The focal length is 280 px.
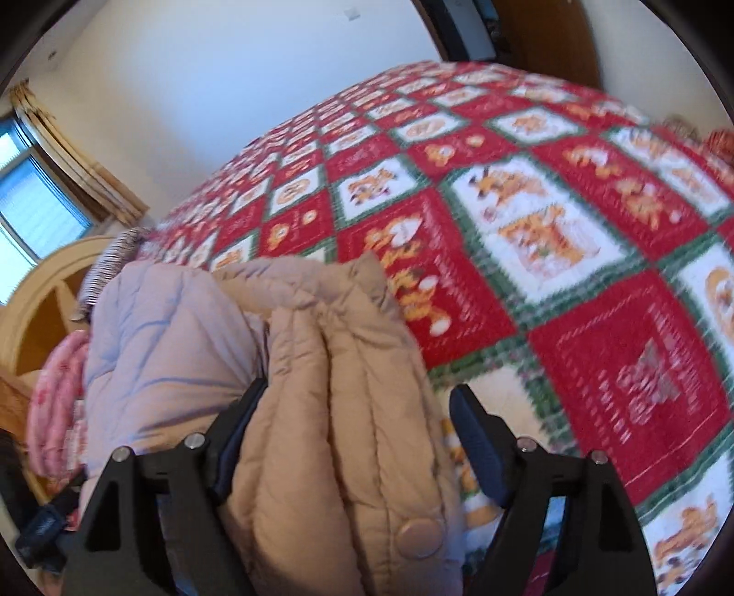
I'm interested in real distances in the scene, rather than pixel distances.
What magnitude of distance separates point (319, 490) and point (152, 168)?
240.5cm

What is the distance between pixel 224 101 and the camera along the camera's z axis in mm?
1353

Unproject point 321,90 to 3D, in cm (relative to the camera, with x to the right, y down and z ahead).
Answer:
(-24.8, -152.1, 146.7)

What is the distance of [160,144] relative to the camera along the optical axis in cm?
139.6

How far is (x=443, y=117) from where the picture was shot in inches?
11.43

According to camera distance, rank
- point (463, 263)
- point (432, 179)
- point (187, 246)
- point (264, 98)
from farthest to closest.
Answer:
point (264, 98) → point (187, 246) → point (432, 179) → point (463, 263)

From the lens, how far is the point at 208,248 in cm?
39.2

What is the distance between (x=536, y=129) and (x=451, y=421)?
11.13 inches

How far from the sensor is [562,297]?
11.3 cm

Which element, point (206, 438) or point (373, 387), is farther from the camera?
point (373, 387)

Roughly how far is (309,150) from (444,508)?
541mm

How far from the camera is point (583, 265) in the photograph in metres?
0.113

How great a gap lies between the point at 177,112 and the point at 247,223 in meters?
1.932

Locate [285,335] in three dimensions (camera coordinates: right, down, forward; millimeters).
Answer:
(-31, 9, 116)

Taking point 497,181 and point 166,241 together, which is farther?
point 166,241

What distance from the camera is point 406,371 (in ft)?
0.337

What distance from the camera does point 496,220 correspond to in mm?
160

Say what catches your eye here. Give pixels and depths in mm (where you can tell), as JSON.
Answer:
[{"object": "bedspread", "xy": [573, 257], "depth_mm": 119}, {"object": "window", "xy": [32, 202]}, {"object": "jacket", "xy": [340, 413], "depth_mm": 92}]
